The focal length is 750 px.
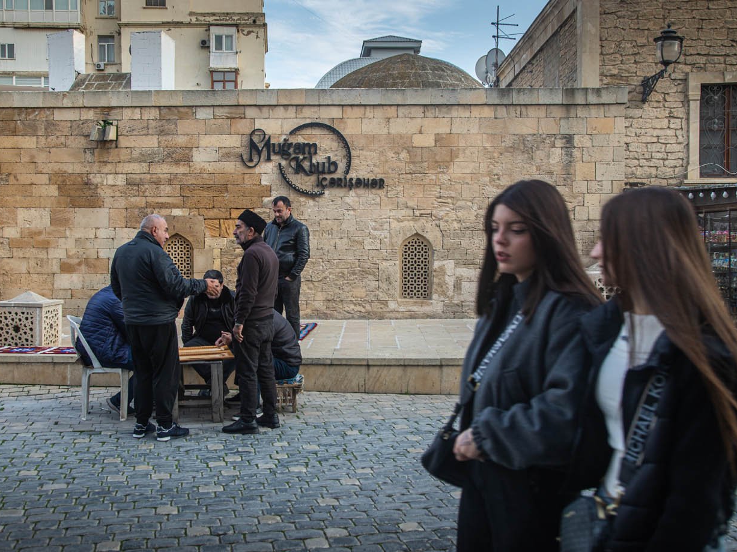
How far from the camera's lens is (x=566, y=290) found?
2247 millimetres

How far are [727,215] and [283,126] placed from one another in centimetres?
726

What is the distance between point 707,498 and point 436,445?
869mm

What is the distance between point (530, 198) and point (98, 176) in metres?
12.1

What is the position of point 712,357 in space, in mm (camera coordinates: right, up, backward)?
(834, -199, -1827)

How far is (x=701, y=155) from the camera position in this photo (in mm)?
13728

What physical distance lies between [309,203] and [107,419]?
6.97 meters

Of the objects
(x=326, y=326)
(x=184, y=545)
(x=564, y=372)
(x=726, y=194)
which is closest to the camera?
(x=564, y=372)

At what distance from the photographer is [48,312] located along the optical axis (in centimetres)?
911

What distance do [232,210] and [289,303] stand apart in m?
5.04

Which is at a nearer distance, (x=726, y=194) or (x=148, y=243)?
(x=148, y=243)

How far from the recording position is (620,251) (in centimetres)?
201

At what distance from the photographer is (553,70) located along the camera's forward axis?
16.3 meters

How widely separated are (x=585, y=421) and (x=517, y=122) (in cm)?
1154

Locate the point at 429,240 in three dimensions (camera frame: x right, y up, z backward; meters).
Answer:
(1.06, 0.63, -13.13)

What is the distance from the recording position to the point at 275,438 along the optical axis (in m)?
6.14

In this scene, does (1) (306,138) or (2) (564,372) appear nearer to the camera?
(2) (564,372)

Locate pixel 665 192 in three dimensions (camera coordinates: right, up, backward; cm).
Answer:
(79, 22, -201)

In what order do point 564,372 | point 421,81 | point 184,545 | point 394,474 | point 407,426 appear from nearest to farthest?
point 564,372
point 184,545
point 394,474
point 407,426
point 421,81

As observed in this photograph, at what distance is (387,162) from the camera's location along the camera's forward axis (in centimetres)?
1309

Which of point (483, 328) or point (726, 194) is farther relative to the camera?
point (726, 194)

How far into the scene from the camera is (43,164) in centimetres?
1323

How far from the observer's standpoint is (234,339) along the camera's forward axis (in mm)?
6226
